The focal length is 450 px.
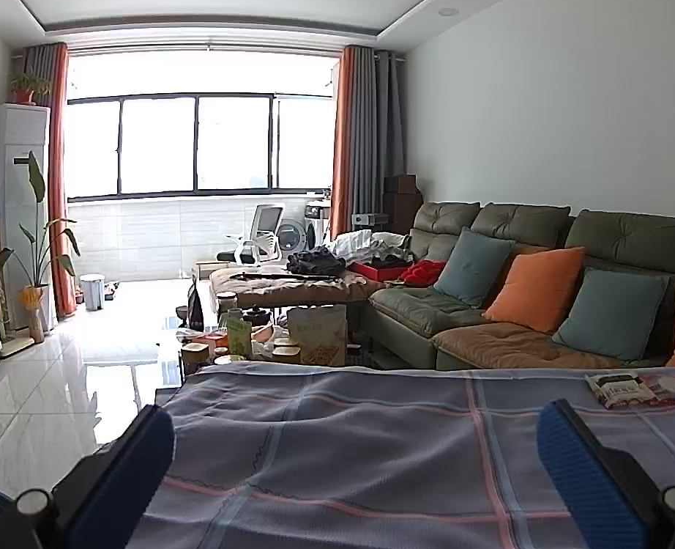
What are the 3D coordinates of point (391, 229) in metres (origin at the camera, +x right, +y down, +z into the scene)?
(0.418, -0.354, 3.498)

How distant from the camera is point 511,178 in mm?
2499

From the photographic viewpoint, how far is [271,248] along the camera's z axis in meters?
3.64

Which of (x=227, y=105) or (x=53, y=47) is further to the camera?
(x=227, y=105)

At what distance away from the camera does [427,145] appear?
3422 mm

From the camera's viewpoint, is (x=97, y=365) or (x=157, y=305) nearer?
(x=97, y=365)

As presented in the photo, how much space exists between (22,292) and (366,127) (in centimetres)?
294.1

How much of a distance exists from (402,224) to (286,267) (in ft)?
3.32

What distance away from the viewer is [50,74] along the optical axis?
2.79 m

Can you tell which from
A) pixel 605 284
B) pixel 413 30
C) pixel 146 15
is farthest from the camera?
pixel 413 30

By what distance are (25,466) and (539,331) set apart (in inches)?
80.44

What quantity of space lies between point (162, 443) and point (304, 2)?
334.8 cm

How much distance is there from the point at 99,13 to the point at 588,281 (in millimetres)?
3480

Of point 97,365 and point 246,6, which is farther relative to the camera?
point 246,6

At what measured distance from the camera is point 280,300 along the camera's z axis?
226.6 centimetres

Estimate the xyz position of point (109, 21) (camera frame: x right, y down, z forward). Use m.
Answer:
(-1.737, -1.890, 2.690)

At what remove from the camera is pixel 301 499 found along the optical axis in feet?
0.81

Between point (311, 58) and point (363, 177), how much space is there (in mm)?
1158

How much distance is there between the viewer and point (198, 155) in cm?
453.8

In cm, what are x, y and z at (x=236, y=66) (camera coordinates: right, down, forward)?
(-97.9, -198.2, 392.5)

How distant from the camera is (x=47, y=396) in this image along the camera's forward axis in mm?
1841

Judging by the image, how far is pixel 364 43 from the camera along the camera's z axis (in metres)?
3.48

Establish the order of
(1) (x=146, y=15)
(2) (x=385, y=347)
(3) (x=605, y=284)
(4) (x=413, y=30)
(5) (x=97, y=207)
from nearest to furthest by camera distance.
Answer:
(3) (x=605, y=284) < (2) (x=385, y=347) < (1) (x=146, y=15) < (4) (x=413, y=30) < (5) (x=97, y=207)
